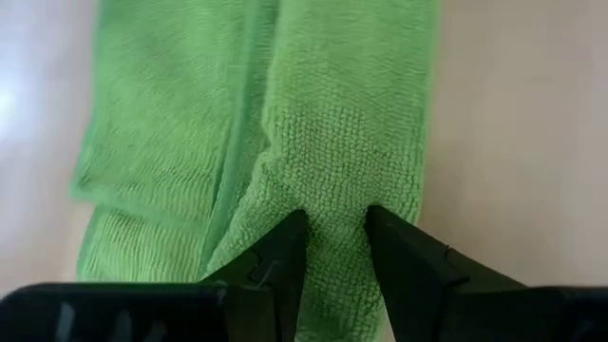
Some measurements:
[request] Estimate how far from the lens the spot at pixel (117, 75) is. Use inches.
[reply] 5.2 in
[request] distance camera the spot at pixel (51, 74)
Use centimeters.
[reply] 13.3 cm
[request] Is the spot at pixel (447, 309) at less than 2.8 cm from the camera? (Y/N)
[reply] N
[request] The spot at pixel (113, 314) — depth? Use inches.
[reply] 1.4 in
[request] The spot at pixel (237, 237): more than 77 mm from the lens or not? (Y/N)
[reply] Y
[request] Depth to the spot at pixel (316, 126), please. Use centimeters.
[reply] 10.6 cm
